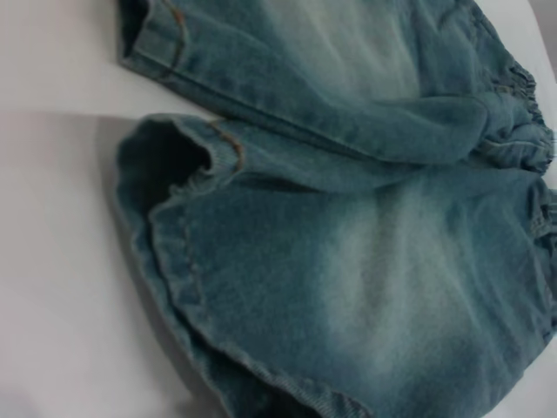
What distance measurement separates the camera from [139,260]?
7.23 inches

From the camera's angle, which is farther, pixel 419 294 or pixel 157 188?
pixel 419 294

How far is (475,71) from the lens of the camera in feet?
1.673

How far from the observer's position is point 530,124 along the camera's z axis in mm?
517

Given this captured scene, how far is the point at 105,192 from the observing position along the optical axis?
18.3 centimetres

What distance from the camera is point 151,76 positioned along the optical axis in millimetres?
206

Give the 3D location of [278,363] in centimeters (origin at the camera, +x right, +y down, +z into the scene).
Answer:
(0.2, 6.2, 21.8)

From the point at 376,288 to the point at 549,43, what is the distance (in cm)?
87.7

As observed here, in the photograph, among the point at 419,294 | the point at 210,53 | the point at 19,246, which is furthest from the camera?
the point at 419,294

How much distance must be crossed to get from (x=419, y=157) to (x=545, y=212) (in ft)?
0.971

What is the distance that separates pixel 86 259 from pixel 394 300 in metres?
0.179

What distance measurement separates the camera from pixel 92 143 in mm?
184

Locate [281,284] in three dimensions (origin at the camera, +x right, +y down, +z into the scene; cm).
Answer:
(0.4, 3.2, 23.2)

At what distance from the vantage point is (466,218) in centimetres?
39.7

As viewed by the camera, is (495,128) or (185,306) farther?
(495,128)

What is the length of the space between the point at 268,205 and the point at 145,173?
0.066 m

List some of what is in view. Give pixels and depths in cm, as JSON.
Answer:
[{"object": "leg openings", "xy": [175, 166], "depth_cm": 19.6}]

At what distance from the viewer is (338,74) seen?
0.319 meters
